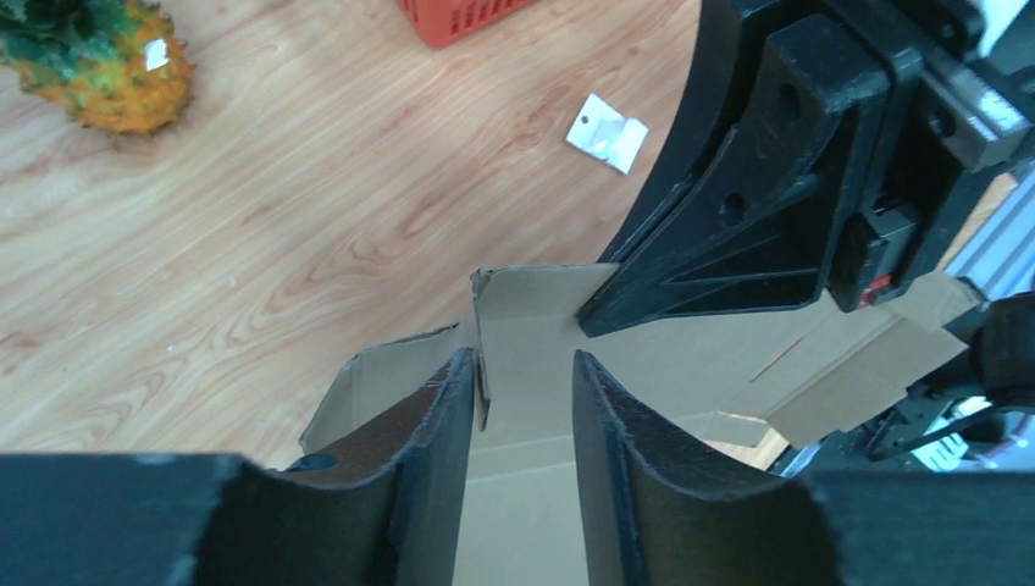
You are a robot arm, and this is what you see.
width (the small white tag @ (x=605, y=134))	6.4 cm.
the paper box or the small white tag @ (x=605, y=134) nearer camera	The paper box.
